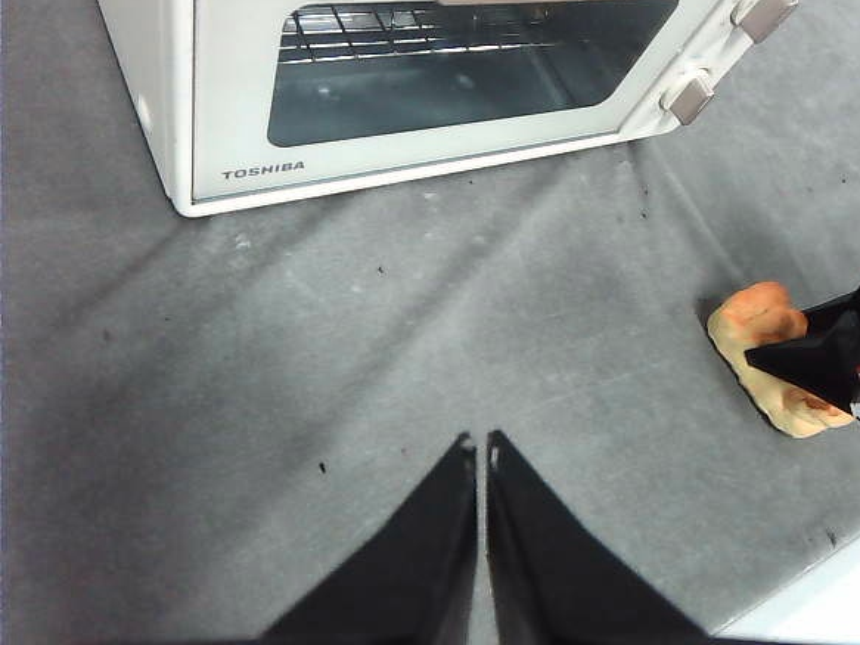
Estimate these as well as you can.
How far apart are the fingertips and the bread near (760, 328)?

about 35.7 centimeters

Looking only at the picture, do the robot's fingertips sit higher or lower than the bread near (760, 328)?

lower

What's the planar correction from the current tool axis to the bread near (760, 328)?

right 18.1 centimeters and down 10.5 centimeters

